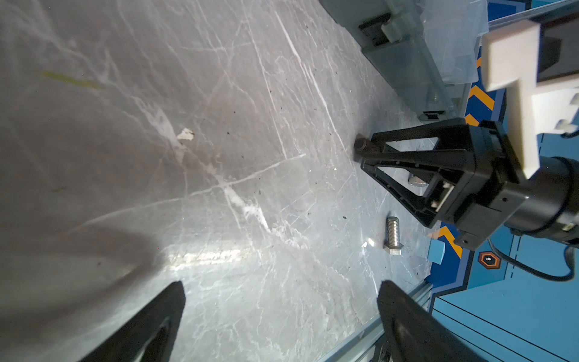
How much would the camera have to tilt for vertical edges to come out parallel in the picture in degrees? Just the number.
46
